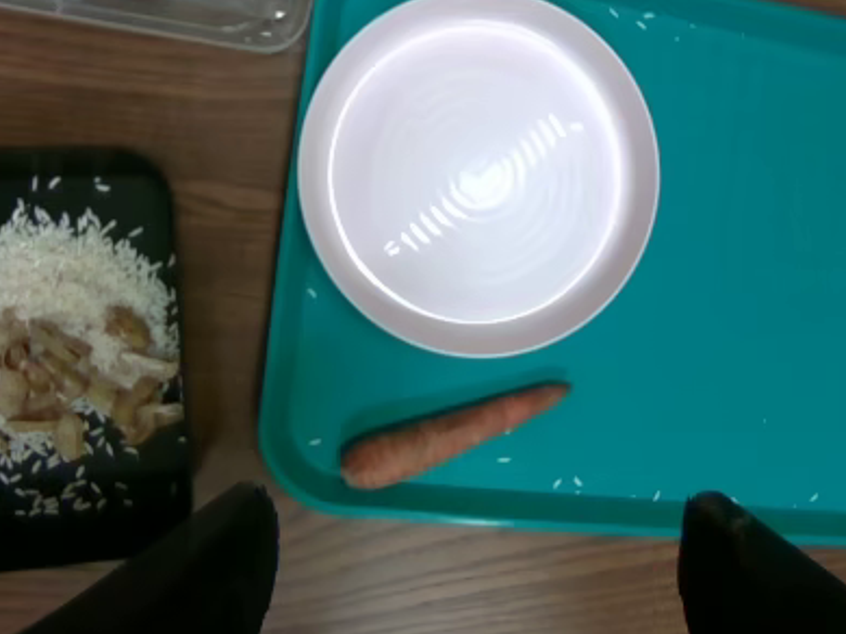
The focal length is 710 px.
Prompt: how far is the carrot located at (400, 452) away from the gripper tips
[cm] Round it.
Response: About 27cm.

